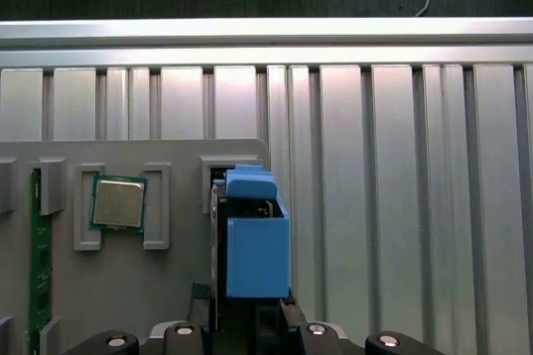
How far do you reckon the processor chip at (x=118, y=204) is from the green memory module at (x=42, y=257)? 2.4 in
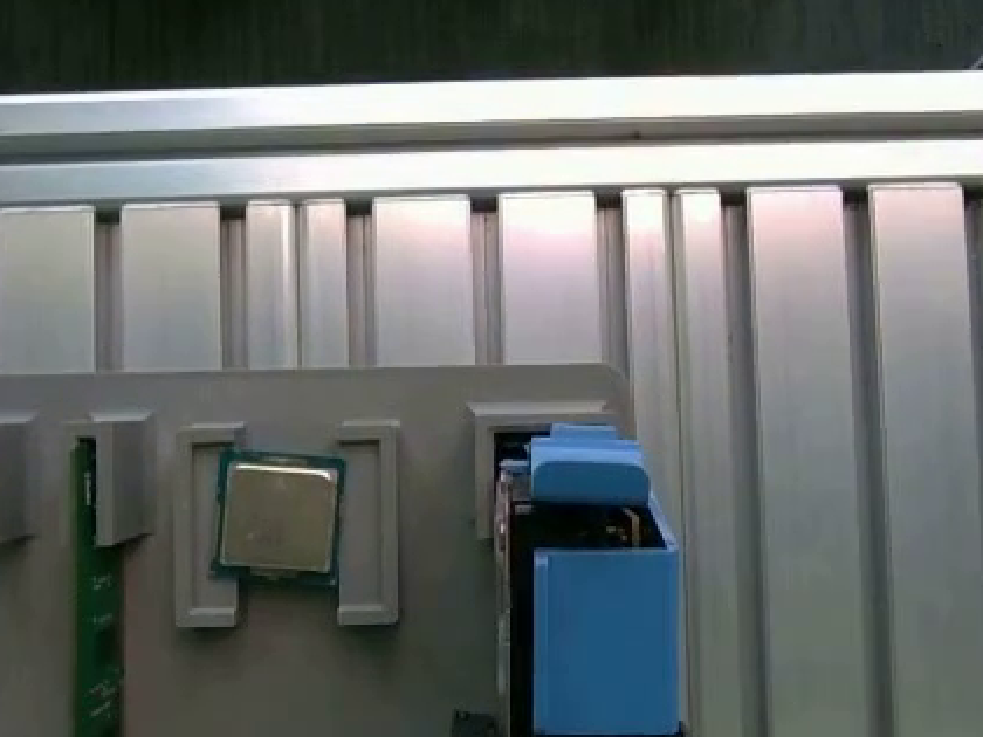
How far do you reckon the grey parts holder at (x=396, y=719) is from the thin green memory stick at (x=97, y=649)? 3.5 in
